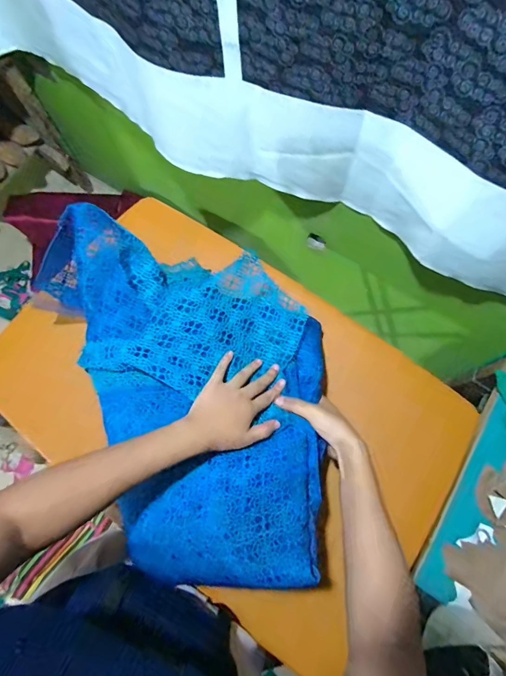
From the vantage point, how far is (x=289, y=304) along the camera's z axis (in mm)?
542

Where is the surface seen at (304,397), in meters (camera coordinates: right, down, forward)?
(0.071, 0.082, 0.494)

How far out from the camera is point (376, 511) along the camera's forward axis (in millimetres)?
386

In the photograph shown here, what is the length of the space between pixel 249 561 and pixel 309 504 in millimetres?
91

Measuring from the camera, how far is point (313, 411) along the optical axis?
1.557 feet

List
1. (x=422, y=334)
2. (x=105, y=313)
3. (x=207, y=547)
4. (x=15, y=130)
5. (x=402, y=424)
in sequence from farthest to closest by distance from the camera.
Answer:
(x=15, y=130)
(x=422, y=334)
(x=402, y=424)
(x=105, y=313)
(x=207, y=547)

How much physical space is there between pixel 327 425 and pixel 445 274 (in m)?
0.487

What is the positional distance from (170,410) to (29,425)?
1.026ft

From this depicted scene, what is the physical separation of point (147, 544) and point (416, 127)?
70.8cm

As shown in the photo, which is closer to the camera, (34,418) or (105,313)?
(105,313)

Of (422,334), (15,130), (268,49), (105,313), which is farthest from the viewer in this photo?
(15,130)

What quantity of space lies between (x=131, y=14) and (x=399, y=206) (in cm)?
58.9

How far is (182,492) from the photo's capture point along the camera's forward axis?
44.6 centimetres

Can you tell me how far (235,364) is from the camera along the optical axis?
1.689 ft

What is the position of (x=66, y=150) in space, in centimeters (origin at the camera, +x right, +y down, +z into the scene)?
(-74.3, -74.5, 142.6)

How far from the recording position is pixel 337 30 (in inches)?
19.25

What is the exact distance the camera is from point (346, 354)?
0.772 meters

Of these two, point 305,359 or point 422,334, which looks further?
point 422,334

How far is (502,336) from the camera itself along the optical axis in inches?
33.53

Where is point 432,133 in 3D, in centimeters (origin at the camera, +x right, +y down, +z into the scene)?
(27.5, -31.3, 54.9)

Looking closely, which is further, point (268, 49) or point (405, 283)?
point (405, 283)

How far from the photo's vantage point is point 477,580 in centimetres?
59.7

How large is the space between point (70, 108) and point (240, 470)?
1.448 meters
